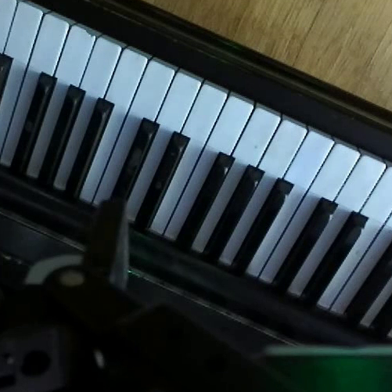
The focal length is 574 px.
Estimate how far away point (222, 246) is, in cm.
51.7
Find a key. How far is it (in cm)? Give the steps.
Position in the image: (150, 88)
Opposite edges: (142, 117), (163, 64)
Apparent size = √((163 − 142)² + (117 − 64)²) = 57 px
Physical size ≈ 4.9 cm
Depth = focal length × physical size / apparent size = 574 × 4.9 / 57 = 49.3 cm
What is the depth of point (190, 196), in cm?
50.7
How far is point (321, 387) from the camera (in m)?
0.088
